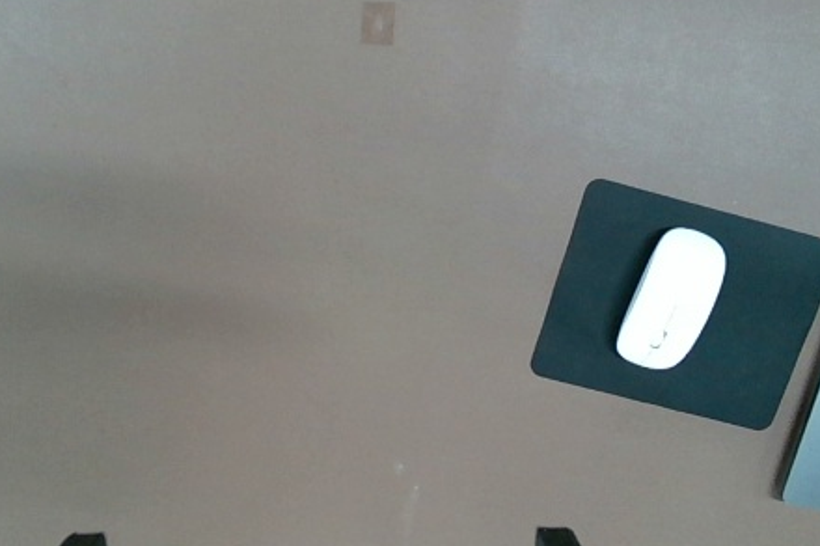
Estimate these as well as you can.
the white mouse real width (centimeters) = 6.0
length of the white mouse (centimeters) = 11.0
